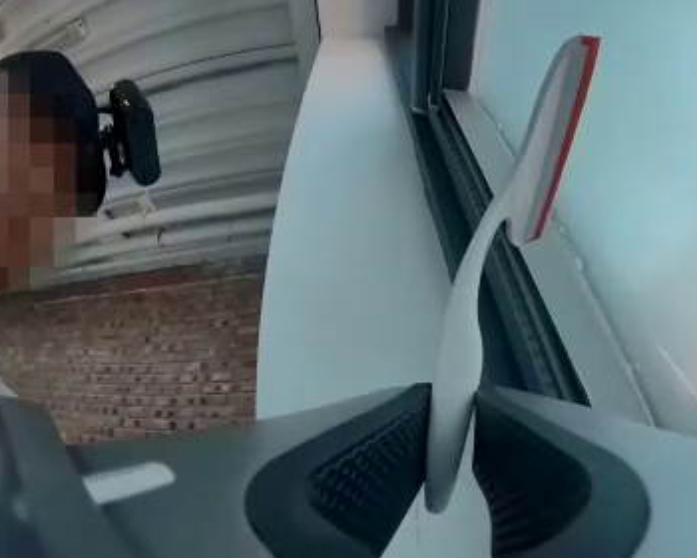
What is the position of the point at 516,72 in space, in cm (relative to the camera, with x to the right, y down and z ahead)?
(19.5, -26.5, 28.5)

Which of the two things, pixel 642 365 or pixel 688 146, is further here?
pixel 642 365

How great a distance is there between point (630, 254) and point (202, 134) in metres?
1.90

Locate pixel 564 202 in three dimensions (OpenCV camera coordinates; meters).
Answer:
(0.215, -0.077, 0.244)

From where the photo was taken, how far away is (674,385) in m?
0.13

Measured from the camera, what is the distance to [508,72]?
304 millimetres

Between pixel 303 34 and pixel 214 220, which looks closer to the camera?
pixel 303 34

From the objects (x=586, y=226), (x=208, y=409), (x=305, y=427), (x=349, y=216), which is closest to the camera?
(x=305, y=427)

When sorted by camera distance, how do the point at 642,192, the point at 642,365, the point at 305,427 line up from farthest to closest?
the point at 642,365 → the point at 642,192 → the point at 305,427

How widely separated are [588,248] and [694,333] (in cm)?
13.0

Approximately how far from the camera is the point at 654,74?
98mm

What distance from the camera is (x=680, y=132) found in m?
0.09

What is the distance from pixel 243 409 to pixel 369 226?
1.30 metres

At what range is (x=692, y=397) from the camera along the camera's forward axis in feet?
0.37

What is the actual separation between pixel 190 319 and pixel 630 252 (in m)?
1.92

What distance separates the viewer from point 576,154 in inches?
8.21

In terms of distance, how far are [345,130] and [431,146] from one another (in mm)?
214

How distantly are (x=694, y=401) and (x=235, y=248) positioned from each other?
1.92 metres

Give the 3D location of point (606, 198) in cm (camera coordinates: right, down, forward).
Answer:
(20.8, -6.5, 17.9)

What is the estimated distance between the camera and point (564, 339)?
212mm

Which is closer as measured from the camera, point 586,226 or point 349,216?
point 586,226

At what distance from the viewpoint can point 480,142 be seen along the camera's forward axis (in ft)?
1.22

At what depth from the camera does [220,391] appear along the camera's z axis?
1.48m
